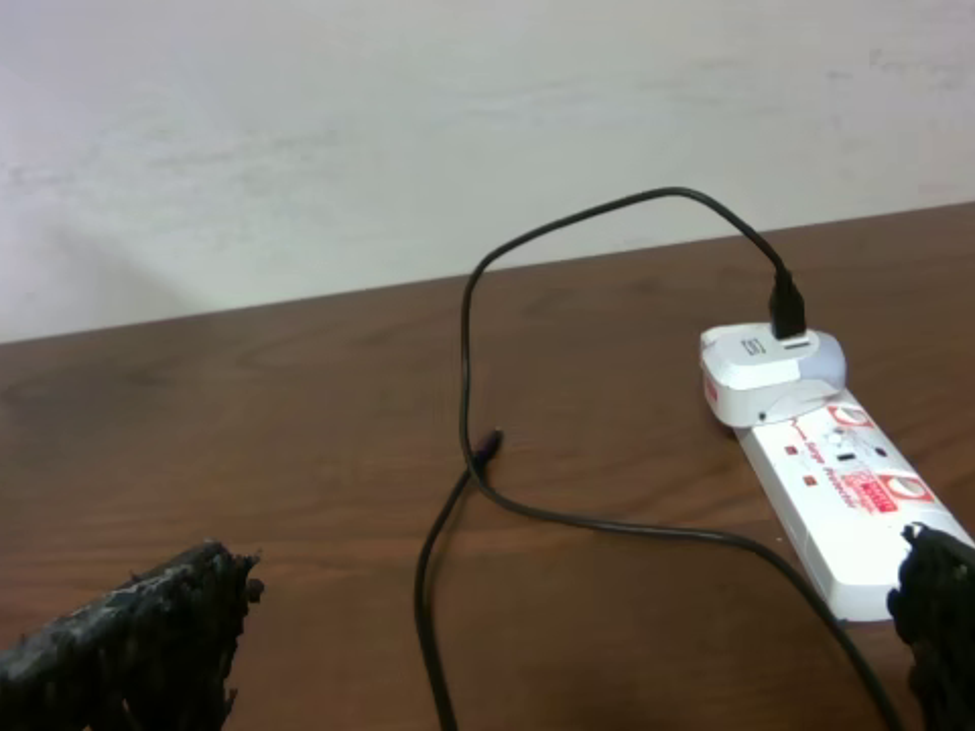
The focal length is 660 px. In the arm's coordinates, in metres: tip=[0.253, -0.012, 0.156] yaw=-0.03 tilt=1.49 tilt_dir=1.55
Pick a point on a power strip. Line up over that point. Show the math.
Power strip: at (850, 488)
Going straight down, the gripper lands: below the image
Gap right in the image ≈ 0.109 m
Gap up in the image ≈ 0.155 m
Image right, in the arm's axes = (cos(yaw), sin(yaw)) = (cos(-0.03), sin(-0.03)) = (1.000, -0.030)
Image up, in the arm's axes = (-sin(yaw), cos(yaw)) = (0.030, 1.000)
Move = gap right × image right + gap up × image up = 0.109 × (1.000, -0.030) + 0.155 × (0.030, 1.000) = (0.114, 0.152) m
Goal = tip + move = (0.253, -0.012) + (0.114, 0.152) = (0.367, 0.140) m
Distance to move = √(0.114² + 0.152²) = 0.190 m
Lined up already (within 0.02 m)? 0.190 ≥ 0.02, so no
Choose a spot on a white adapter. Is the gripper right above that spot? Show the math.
White adapter: at (764, 372)
Going straight down, the gripper lands: below the image
Gap right in the image ≈ 0.089 m
Gap up in the image ≈ 0.220 m
Image right, in the arm's axes = (cos(yaw), sin(yaw)) = (cos(-0.03), sin(-0.03)) = (1.000, -0.030)
Image up, in the arm's axes = (-sin(yaw), cos(yaw)) = (0.030, 1.000)
Move = gap right × image right + gap up × image up = 0.089 × (1.000, -0.030) + 0.220 × (0.030, 1.000) = (0.096, 0.217) m
Goal = tip + move = (0.253, -0.012) + (0.096, 0.217) = (0.349, 0.205) m
Distance to move = √(0.096² + 0.217²) = 0.237 m
Lined up (within 0.02 m)? 0.237 ≥ 0.02, so no
